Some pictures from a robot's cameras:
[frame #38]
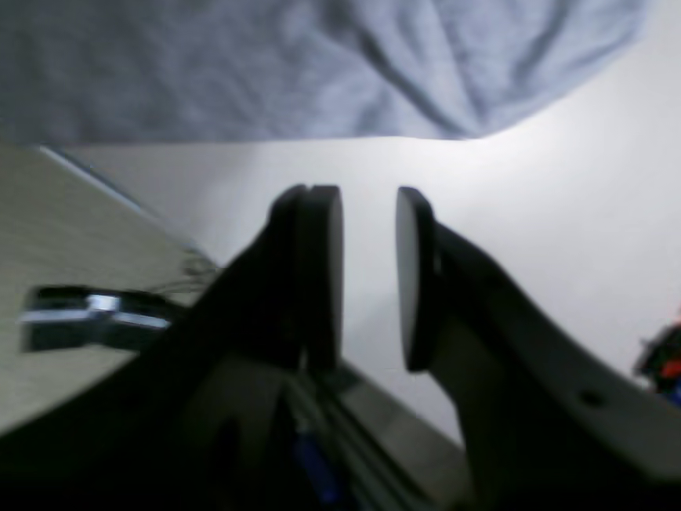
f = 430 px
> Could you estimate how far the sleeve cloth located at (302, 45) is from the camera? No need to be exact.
198 millimeters
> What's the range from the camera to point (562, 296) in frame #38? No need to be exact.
387 millimeters
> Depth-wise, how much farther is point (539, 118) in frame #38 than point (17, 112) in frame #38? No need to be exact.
136 millimeters
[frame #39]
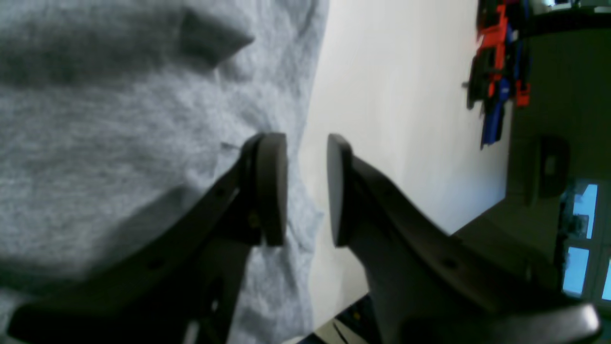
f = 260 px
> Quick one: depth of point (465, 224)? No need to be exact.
466 millimeters
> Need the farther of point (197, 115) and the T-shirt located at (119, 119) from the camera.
Point (197, 115)
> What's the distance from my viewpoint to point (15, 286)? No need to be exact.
95 millimeters
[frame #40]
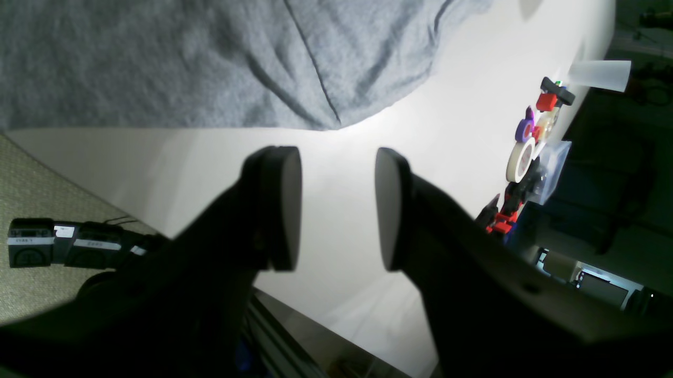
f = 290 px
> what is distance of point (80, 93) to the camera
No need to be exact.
148 millimeters
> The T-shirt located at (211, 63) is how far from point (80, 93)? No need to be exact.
72 millimeters
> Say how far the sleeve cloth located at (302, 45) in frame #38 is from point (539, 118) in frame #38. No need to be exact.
185 millimeters
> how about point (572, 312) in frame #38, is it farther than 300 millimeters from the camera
Yes
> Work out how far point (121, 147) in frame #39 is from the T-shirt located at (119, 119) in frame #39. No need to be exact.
12 millimeters
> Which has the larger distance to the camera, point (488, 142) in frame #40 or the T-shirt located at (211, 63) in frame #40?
Point (488, 142) in frame #40
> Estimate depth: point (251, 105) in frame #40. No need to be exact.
216 millimeters
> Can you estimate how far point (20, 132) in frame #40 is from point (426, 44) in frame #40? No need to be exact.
351 millimeters
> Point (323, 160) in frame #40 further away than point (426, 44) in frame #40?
No
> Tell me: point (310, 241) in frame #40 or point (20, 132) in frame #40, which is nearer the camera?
Point (20, 132) in frame #40
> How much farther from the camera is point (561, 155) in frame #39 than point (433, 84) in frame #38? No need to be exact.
1290 millimeters
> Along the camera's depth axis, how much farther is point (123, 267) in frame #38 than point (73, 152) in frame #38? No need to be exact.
821 millimeters
